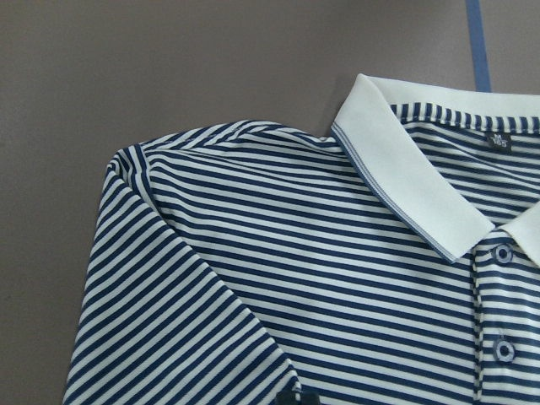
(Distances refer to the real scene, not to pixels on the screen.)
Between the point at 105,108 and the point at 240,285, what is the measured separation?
0.138m

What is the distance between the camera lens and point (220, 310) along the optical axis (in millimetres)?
187

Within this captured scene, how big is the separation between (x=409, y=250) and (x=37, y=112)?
23.6 cm

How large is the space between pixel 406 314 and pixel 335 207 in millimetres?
68

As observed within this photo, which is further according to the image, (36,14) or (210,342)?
(36,14)

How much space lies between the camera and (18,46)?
25.5 centimetres

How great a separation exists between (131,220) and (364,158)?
132 millimetres

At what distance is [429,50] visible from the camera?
0.867ft

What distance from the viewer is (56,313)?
0.666ft

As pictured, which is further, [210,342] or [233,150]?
[233,150]

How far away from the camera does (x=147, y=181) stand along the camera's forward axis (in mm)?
212

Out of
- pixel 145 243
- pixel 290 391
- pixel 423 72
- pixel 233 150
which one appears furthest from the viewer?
pixel 423 72

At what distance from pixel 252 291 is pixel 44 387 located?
0.112 meters

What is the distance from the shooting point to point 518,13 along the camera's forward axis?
0.276m

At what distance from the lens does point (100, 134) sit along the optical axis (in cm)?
23.6

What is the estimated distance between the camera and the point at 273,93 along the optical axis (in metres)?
0.250

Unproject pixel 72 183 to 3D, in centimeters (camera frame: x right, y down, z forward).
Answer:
(-11.4, -1.2, 22.6)

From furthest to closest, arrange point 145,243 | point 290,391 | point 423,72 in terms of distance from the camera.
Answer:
1. point 423,72
2. point 145,243
3. point 290,391

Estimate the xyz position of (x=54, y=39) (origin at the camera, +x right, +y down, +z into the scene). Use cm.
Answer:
(-14.2, -10.9, 25.7)

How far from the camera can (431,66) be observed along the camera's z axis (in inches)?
10.26

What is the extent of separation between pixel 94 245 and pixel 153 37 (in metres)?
0.144

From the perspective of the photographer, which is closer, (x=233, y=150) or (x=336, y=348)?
(x=336, y=348)

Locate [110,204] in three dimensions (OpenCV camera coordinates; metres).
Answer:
(-0.085, 0.000, 0.209)
